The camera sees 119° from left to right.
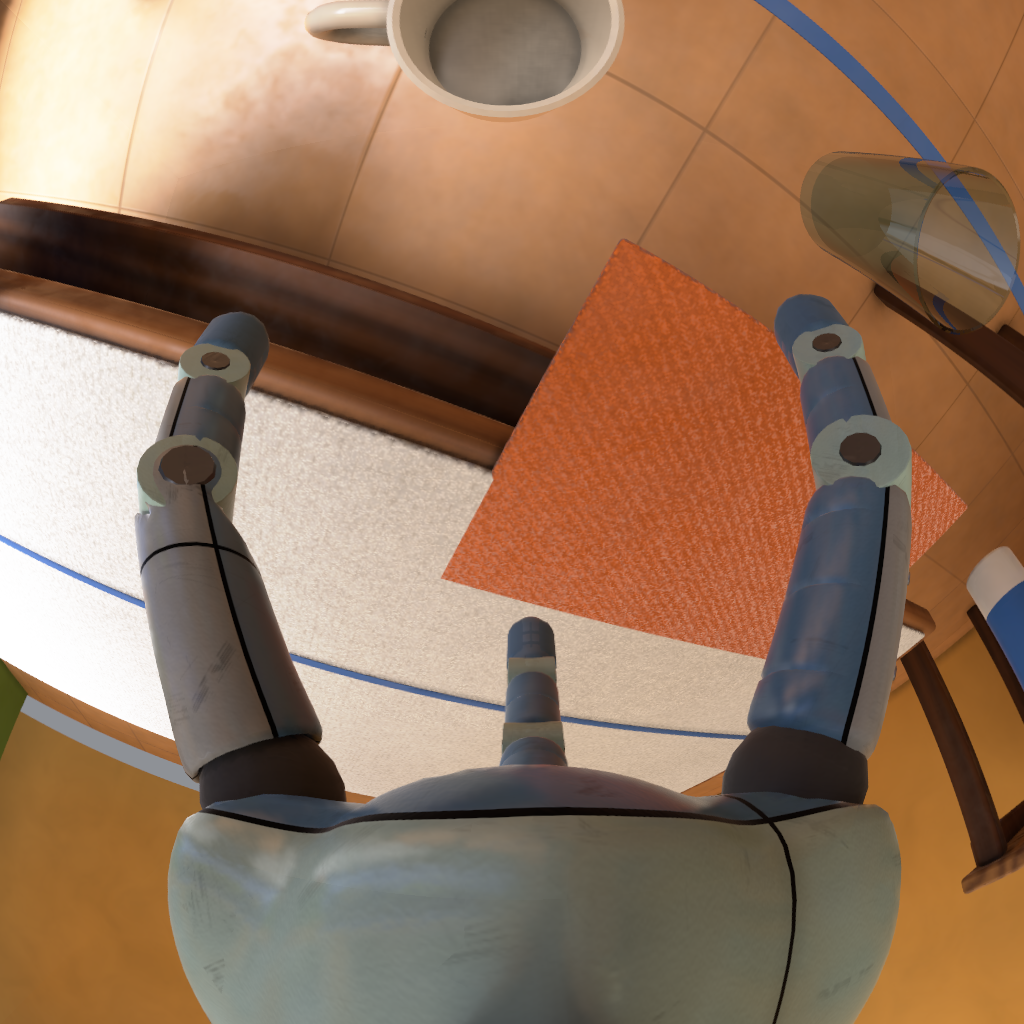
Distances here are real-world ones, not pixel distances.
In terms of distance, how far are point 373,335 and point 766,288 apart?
540 mm

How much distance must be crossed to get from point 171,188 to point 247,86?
0.579 feet

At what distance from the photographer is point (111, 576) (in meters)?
0.335

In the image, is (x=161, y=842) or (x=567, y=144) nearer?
(x=567, y=144)

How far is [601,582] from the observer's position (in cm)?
33.6

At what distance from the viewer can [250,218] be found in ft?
1.663

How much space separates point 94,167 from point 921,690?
154.1cm

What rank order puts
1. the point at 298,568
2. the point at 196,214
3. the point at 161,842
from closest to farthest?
the point at 298,568 < the point at 196,214 < the point at 161,842

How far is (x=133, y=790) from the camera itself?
7.157 feet

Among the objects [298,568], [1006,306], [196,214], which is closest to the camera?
[298,568]

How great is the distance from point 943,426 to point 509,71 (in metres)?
1.047

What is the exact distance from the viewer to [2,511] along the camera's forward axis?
28.2 centimetres

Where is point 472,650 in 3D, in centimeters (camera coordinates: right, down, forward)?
(-3.2, 11.3, 39.0)

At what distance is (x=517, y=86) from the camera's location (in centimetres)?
14.5

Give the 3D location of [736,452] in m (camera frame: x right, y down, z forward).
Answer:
(0.130, -0.034, 0.264)

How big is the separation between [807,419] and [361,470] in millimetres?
235

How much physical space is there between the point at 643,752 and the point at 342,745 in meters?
0.380

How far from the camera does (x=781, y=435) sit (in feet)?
0.839

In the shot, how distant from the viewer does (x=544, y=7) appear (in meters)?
0.120

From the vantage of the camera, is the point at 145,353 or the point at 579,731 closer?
the point at 145,353

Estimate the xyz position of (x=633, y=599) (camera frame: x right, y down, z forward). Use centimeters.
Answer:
(8.9, 6.4, 35.0)

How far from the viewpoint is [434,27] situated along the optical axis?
0.411 feet

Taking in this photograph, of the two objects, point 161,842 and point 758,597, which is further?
point 161,842
